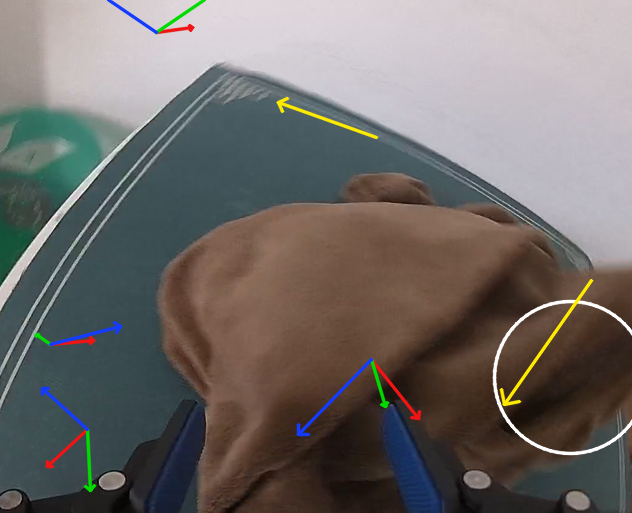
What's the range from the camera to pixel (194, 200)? The camera is 12.7 inches from pixel (194, 200).
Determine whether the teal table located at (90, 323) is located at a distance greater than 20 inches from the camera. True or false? false
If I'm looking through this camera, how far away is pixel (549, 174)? About 21.0 inches.
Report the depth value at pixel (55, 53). That's 19.4 inches.
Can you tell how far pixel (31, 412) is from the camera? Roughly 6.9 inches from the viewpoint.
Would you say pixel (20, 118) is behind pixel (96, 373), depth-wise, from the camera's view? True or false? true
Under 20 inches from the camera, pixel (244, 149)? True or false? true
